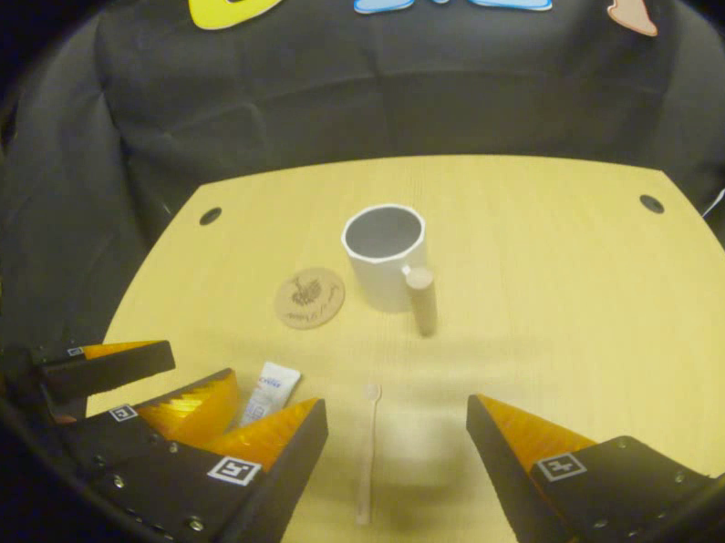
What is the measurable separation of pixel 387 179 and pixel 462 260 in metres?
0.245

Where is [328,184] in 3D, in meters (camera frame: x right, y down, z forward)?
(-0.067, -0.186, 0.533)

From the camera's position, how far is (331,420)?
26.3 cm

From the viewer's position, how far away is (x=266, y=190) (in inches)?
22.60

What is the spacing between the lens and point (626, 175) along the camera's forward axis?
37.7cm

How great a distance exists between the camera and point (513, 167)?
45.8cm

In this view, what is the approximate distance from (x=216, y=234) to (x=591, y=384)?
0.637 meters

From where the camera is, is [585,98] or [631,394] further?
[585,98]

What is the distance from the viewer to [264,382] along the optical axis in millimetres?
294

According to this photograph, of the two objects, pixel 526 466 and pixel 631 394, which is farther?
pixel 631 394

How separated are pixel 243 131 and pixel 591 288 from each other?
2.466 ft

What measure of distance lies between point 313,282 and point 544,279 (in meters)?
0.296

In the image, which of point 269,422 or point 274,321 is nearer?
point 269,422

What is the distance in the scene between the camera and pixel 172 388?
12.86 inches

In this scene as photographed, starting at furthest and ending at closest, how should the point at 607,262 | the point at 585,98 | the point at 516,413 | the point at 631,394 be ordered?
the point at 585,98 → the point at 607,262 → the point at 631,394 → the point at 516,413

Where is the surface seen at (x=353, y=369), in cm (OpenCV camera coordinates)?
(-1.2, 11.8, 29.7)

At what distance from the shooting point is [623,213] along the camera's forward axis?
32.8 centimetres

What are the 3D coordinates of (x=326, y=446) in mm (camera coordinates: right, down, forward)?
(-42, 199, 245)

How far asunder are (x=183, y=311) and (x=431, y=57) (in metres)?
0.645

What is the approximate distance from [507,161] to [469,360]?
43.1 centimetres

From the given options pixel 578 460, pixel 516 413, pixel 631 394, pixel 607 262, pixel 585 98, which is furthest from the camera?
pixel 585 98

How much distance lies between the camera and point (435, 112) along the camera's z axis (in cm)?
46.8

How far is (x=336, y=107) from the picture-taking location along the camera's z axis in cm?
50.0
